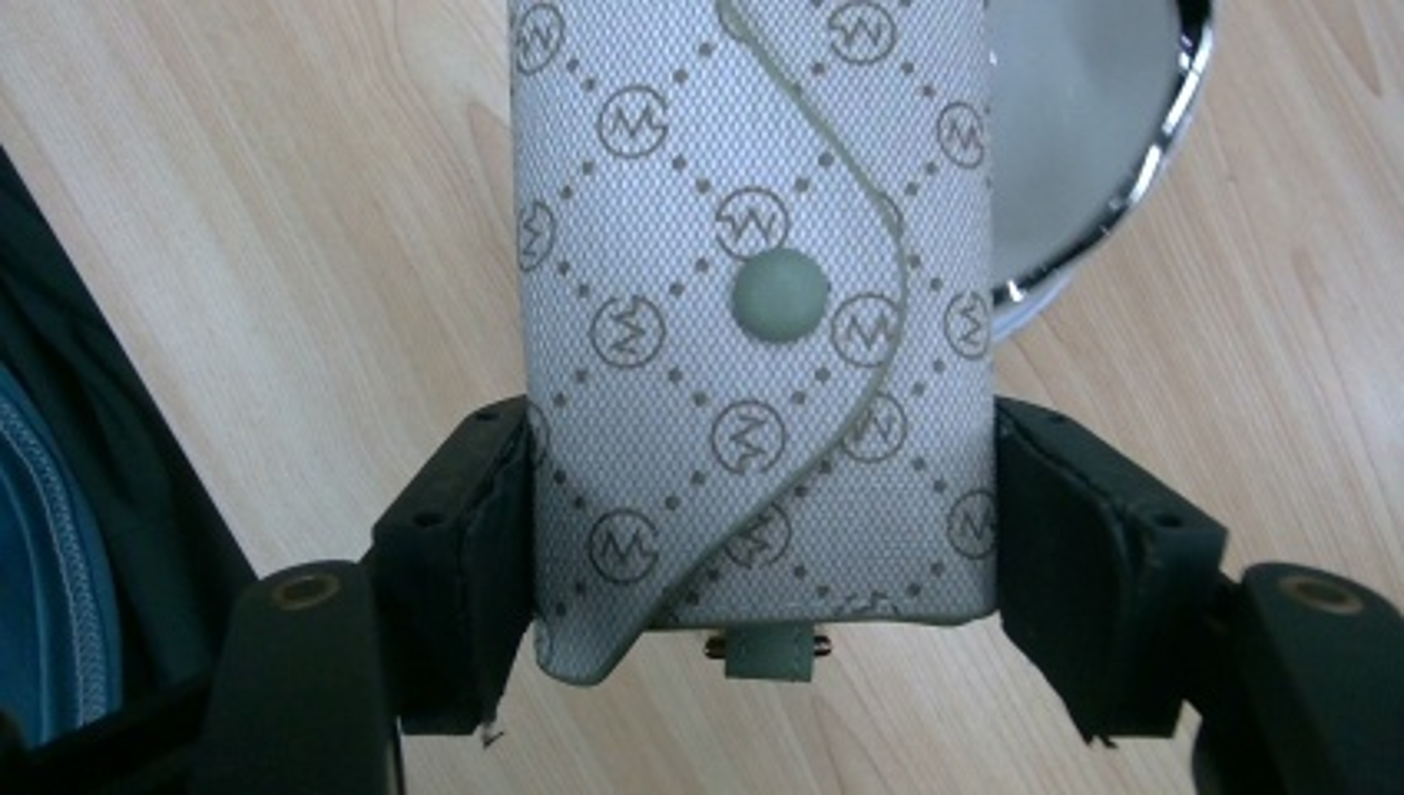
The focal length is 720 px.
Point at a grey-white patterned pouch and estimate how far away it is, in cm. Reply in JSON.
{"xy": [753, 332], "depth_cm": 7.7}
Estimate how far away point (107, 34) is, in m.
0.217
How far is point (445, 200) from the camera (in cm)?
22.6
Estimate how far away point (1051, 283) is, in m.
0.148
